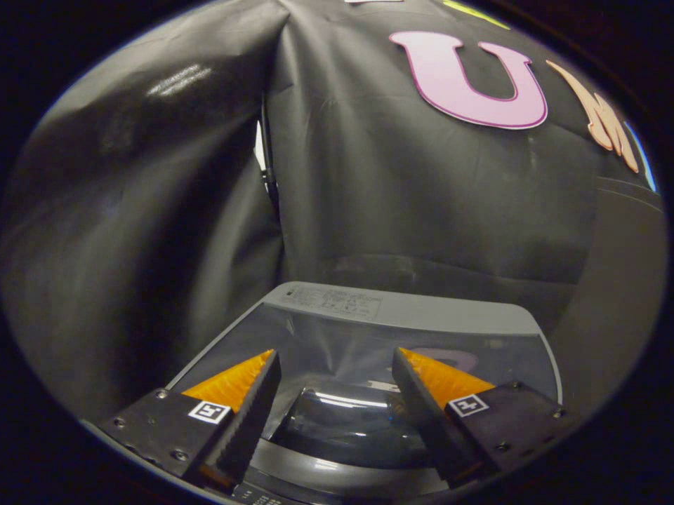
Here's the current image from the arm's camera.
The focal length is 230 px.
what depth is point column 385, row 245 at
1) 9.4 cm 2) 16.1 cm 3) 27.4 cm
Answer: 3
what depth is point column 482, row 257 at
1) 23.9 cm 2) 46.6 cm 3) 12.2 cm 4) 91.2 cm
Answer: 1
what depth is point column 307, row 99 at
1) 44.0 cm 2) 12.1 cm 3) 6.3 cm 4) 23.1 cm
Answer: 4
